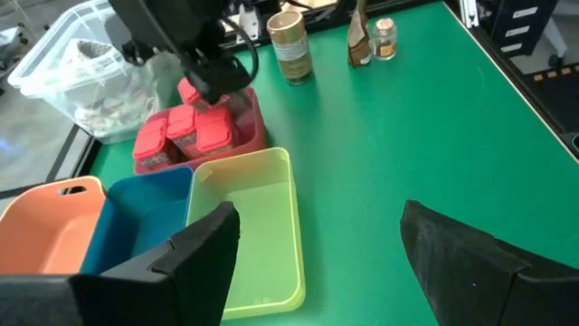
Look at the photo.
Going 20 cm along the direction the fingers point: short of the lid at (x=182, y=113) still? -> yep
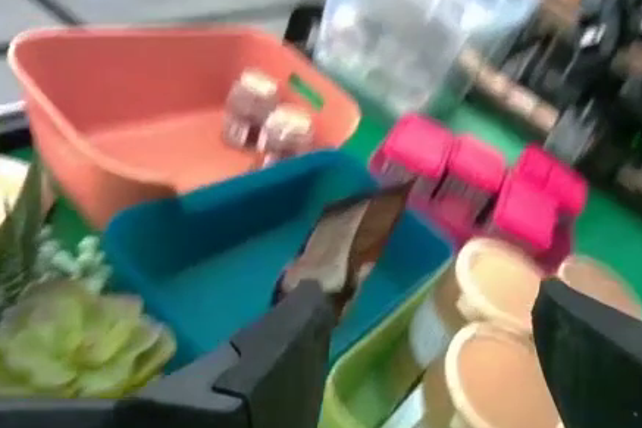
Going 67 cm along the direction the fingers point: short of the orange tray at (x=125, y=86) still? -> nope
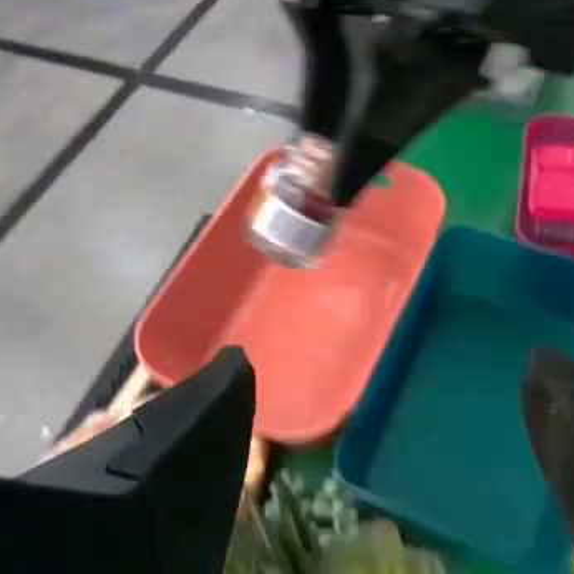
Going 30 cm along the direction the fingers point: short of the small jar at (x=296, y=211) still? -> nope
